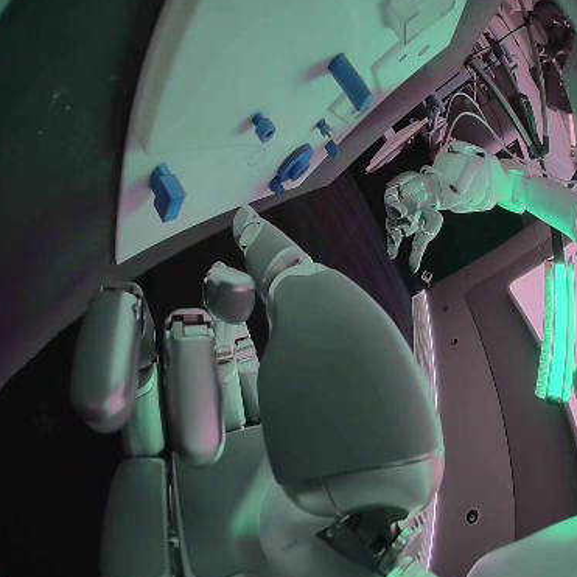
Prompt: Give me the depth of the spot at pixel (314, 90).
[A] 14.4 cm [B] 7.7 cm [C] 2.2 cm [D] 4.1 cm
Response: A

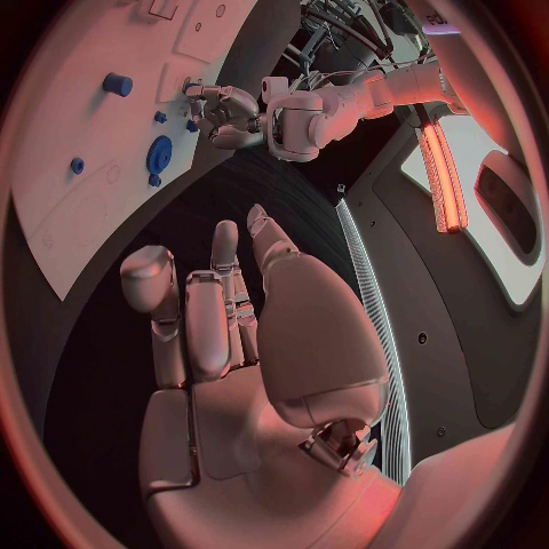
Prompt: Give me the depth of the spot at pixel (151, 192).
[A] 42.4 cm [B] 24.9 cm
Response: B

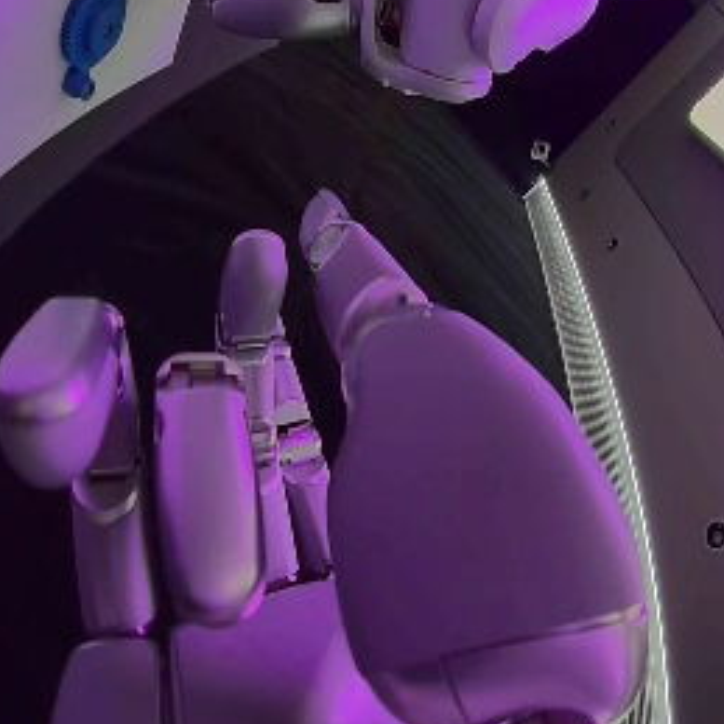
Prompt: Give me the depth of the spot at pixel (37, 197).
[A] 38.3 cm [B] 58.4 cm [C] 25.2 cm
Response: C

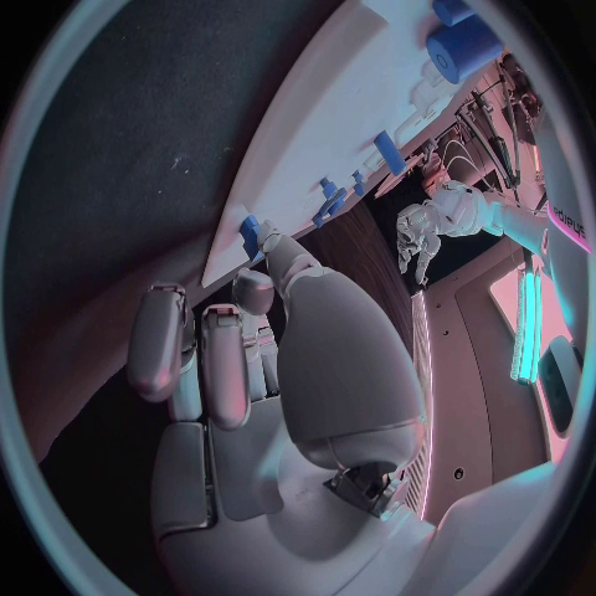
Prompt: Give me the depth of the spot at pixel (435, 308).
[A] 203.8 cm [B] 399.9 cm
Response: A

